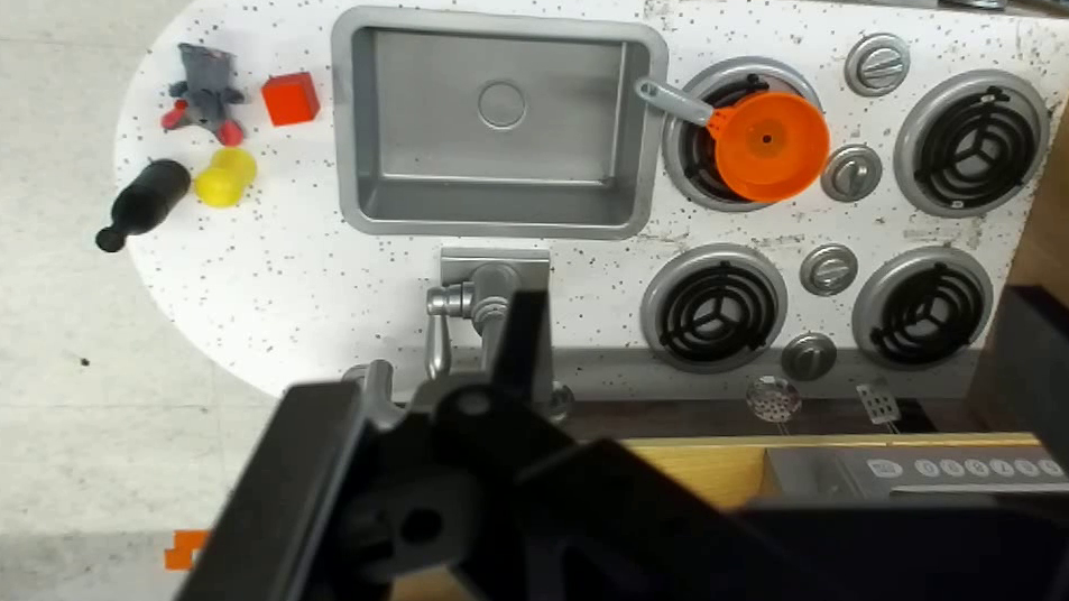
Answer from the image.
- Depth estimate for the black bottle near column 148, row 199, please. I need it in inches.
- around 23.0 in
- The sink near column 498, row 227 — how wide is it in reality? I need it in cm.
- around 25.0 cm
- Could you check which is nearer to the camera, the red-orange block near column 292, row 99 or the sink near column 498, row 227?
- the red-orange block
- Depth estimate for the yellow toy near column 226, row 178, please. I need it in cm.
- around 60.7 cm
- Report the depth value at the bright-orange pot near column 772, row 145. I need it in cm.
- around 64.5 cm
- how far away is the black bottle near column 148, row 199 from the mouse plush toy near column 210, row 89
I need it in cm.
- around 9.2 cm
